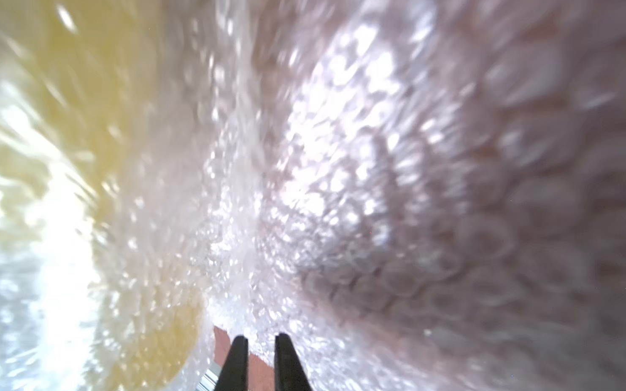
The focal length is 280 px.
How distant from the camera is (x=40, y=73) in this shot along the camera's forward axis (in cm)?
3.9

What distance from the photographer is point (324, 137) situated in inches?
2.58

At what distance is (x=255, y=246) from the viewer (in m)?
0.10

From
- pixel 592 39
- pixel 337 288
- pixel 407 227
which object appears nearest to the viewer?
pixel 592 39

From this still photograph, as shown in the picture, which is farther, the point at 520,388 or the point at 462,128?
the point at 520,388

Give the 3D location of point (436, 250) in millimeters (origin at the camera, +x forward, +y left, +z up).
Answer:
(69, -26, -11)

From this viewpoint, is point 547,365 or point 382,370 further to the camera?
point 382,370

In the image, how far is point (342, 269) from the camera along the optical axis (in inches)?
3.33

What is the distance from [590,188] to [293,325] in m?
0.09

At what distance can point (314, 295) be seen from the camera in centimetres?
9.7

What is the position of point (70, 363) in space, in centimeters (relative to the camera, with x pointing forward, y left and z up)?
(7.5, 7.4, -4.8)

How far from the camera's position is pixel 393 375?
0.10 metres

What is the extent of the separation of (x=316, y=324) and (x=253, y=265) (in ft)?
0.10

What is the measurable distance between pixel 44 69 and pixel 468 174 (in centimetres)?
7.5

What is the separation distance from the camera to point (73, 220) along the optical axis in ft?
0.17

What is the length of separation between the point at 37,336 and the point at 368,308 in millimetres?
93

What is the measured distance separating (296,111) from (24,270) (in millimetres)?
71

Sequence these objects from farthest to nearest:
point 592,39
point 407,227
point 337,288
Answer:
point 337,288 > point 407,227 > point 592,39

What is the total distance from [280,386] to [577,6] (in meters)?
0.09

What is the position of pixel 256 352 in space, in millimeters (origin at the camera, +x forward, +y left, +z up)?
(147, 31, -77)

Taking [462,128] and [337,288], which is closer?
[462,128]

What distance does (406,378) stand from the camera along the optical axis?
0.10m

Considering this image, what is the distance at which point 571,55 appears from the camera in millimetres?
46
